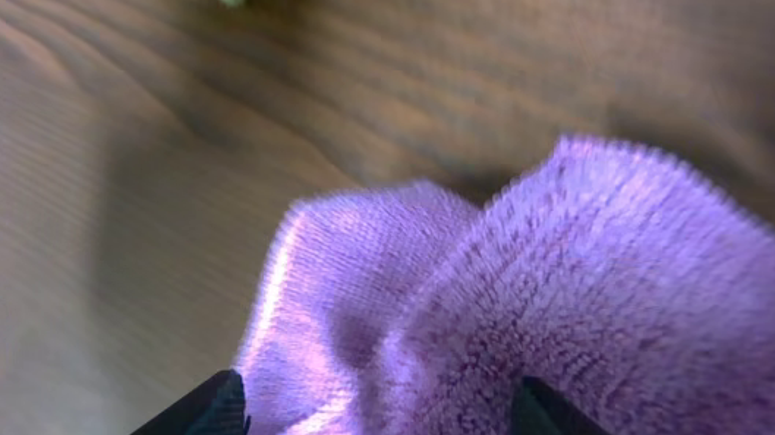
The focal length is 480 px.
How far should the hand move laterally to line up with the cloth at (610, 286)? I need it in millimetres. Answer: right by 53 millimetres
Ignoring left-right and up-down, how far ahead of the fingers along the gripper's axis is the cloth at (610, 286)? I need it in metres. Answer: about 0.021 metres
